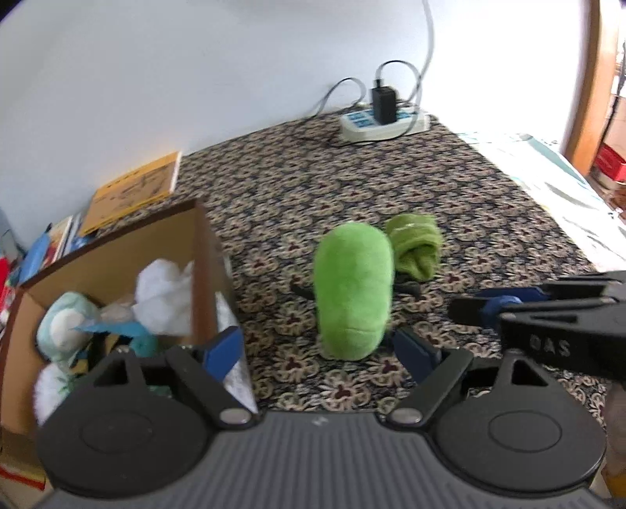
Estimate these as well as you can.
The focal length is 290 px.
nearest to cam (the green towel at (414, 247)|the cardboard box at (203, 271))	cardboard box
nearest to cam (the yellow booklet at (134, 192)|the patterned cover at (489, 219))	patterned cover
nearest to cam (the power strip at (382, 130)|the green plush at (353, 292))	green plush
